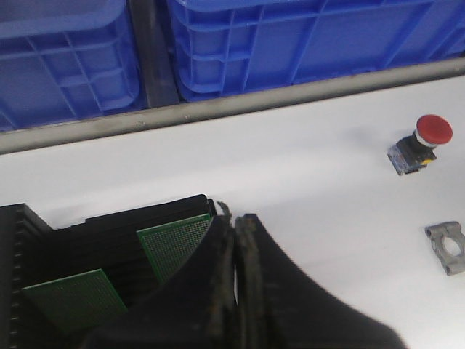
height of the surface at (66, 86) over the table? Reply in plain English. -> It's 10 cm up.
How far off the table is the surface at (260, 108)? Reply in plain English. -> Its height is 0 cm.
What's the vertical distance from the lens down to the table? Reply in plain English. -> The camera is at 38 cm.
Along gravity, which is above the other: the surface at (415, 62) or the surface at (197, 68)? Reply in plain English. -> It's the surface at (197, 68).
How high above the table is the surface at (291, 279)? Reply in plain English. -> Its height is 30 cm.
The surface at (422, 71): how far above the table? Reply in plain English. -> It's 2 cm up.
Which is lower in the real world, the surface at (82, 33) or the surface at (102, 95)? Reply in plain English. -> It's the surface at (102, 95).
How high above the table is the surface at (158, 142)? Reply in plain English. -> Its height is 0 cm.
